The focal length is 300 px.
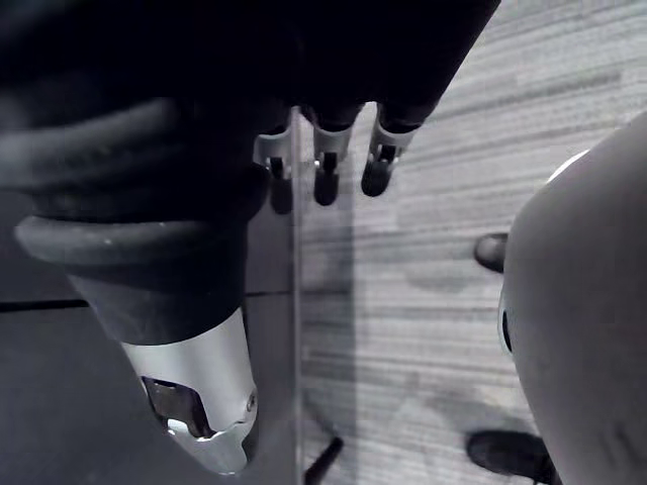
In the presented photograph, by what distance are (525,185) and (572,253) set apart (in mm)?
493

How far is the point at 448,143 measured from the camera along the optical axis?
592mm

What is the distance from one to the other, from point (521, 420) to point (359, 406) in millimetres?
291

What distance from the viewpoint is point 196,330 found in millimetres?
64

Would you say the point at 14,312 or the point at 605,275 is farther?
the point at 14,312

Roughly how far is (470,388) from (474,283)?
19.0 cm

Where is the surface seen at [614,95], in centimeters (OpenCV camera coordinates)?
(47.2, -25.1, 47.5)

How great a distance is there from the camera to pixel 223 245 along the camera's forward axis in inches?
2.40

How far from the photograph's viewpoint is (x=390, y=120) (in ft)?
0.362

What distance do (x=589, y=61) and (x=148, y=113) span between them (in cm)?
71.8

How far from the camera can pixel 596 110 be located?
19.11 inches

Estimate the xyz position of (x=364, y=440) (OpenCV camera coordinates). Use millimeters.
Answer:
(101, 390, 640)

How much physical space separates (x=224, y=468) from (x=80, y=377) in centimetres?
18.1

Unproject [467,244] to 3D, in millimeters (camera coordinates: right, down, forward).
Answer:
(280, -18, 567)

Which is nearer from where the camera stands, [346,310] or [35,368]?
[35,368]

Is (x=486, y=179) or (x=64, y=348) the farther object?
(x=486, y=179)

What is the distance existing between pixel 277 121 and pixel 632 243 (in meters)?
0.121

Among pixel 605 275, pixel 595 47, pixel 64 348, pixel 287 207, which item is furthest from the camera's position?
pixel 595 47

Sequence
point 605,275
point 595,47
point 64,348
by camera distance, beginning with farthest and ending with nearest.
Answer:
point 595,47 > point 64,348 > point 605,275

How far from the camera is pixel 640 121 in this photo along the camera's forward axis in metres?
0.115

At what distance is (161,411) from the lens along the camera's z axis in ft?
0.232

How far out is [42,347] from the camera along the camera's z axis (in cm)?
19.1

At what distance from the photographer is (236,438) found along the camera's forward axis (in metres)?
0.085
